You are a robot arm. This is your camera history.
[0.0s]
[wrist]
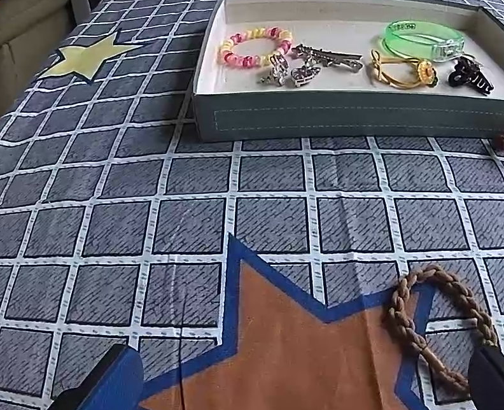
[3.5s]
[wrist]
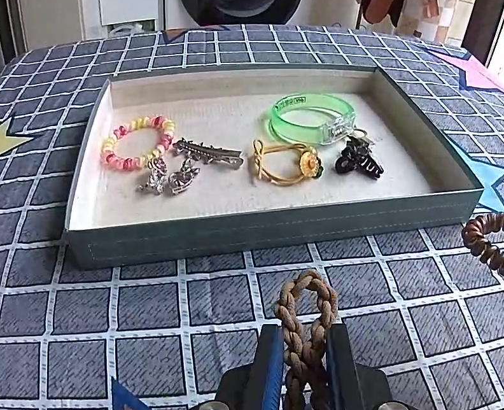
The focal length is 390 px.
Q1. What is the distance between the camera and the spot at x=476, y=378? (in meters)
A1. The z-distance from the camera to the spot at x=476, y=378 is 0.185 metres.

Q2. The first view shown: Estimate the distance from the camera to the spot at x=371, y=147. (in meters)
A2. The spot at x=371, y=147 has a depth from the camera of 0.240 metres.

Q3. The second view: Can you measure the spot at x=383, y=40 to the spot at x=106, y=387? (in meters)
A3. Measured in 3D, the distance from the spot at x=383, y=40 to the spot at x=106, y=387 is 0.601 metres.

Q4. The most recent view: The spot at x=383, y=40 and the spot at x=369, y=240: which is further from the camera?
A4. Between the spot at x=383, y=40 and the spot at x=369, y=240, the object deeper in the scene is the spot at x=383, y=40.

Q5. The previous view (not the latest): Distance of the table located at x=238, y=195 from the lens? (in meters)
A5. Seen from the camera, the table located at x=238, y=195 lies at a depth of 0.216 metres.

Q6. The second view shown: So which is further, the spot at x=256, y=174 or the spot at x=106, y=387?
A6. Of the spot at x=256, y=174 and the spot at x=106, y=387, the camera is farther from the spot at x=256, y=174.

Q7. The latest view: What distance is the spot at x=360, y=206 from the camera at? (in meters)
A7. Looking through the camera, the spot at x=360, y=206 is about 0.240 metres away.

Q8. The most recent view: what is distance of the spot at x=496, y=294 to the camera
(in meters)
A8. The camera sees the spot at x=496, y=294 at a depth of 0.226 metres.

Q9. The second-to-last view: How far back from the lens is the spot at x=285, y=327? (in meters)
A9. The depth of the spot at x=285, y=327 is 0.165 metres.

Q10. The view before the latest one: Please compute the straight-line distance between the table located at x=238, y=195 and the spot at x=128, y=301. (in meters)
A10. The distance from the table located at x=238, y=195 to the spot at x=128, y=301 is 0.081 metres.

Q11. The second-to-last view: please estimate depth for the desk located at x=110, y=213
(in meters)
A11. Looking through the camera, the desk located at x=110, y=213 is about 0.216 metres away.

